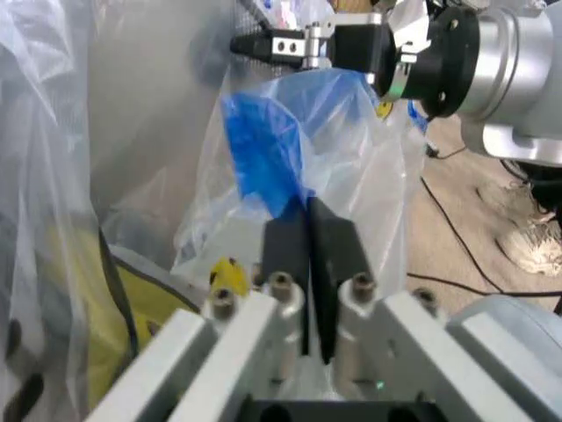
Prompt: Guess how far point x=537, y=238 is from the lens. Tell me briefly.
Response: The camera is 103.4 cm from point x=537, y=238.

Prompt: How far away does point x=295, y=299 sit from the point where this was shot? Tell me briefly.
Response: Approximately 8.8 cm.

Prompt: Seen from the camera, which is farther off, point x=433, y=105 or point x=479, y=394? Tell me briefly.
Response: Point x=433, y=105 is the more distant one.

